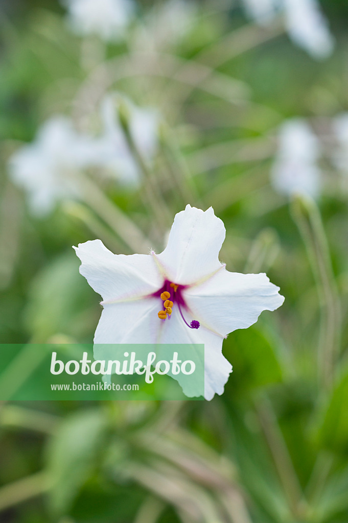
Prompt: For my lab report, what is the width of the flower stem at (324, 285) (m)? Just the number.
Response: 0.003

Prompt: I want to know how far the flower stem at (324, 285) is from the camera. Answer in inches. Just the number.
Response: 5.1

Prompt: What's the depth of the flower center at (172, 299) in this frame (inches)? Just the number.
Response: 4.3

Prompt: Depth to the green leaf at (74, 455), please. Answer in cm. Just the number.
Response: 15.2

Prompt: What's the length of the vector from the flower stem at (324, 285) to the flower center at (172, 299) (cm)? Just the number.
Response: 3.4

